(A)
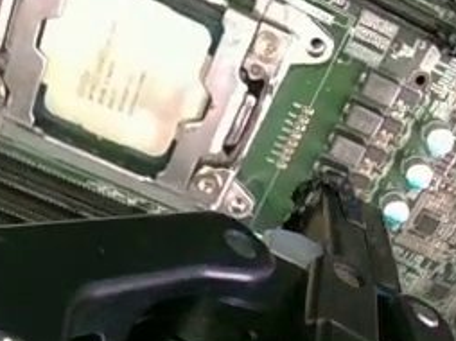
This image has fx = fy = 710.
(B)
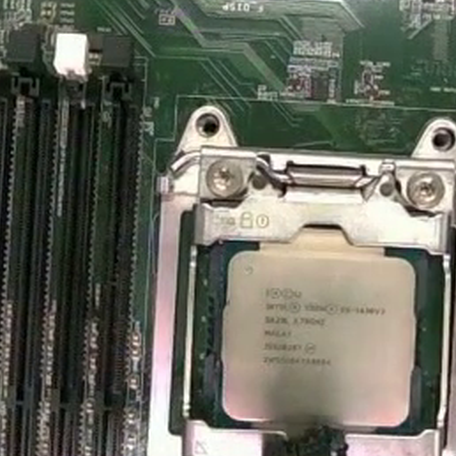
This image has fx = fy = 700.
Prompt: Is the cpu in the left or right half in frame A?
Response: left

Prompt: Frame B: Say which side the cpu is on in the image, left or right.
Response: right

